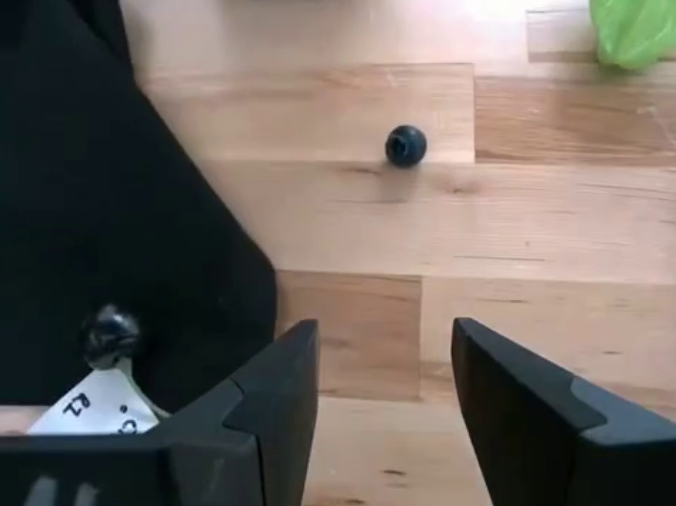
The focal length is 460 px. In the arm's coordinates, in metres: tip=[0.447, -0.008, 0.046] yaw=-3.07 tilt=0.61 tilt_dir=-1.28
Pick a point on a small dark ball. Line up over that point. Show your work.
Small dark ball: pixel (406, 142)
Where the gripper would land: (400, 347)
Offset right in the picture ≈ 0.003 m
Offset up in the picture ≈ 0.073 m
Picture right, in the arm's axes = (cos(yaw), sin(yaw)) = (cos(-3.07), sin(-3.07)) = (-0.997, -0.072)
Picture up, in the arm's axes = (-sin(yaw), cos(yaw)) = (0.072, -0.997)
Move = offset right × picture right + offset up × picture up = 0.003 × (-0.997, -0.072) + 0.073 × (0.072, -0.997) = (0.002, -0.073) m
New position = tip + move = (0.447, -0.008) + (0.002, -0.073) = (0.449, -0.081) m
Length of the move = √(0.002² + (-0.073)²) = 0.073 m
Lined up before the move (within 0.02 m)? 0.073 ≥ 0.02, so no
